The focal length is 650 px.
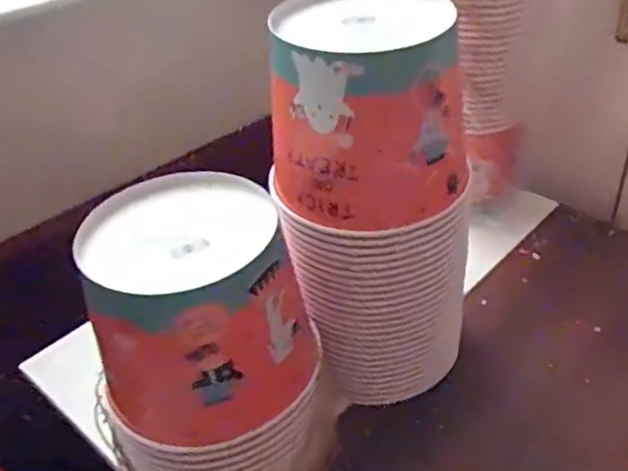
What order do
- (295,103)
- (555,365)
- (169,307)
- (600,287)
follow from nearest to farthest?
(169,307), (295,103), (555,365), (600,287)

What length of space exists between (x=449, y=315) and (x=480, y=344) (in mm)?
78

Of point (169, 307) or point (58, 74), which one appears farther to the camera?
point (58, 74)

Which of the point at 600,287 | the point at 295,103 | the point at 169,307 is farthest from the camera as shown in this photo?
the point at 600,287

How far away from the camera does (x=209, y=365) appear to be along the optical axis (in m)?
0.424

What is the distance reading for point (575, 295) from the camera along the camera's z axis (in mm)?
700

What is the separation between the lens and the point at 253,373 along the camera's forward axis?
450 millimetres

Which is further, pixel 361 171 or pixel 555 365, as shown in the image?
pixel 555 365

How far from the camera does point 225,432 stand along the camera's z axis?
47.3cm

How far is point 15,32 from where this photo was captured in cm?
73.4

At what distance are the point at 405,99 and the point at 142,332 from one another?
231 millimetres

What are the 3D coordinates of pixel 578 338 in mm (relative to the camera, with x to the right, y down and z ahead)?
(280, 109, 660)

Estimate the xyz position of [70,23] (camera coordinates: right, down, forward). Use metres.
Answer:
(-0.283, -0.252, 0.797)

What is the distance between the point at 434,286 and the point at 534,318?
17.8 cm

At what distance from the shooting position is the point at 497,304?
69.3 cm

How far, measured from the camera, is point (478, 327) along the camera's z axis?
2.198 feet

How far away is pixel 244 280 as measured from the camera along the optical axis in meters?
0.416

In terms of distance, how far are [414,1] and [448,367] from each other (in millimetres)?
345

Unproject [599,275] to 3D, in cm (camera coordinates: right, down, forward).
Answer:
(33.1, 4.6, 72.0)

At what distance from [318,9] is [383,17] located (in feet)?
0.166

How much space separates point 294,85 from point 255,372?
198 mm

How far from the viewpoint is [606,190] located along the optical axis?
30.87 inches

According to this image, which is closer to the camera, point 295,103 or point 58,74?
point 295,103
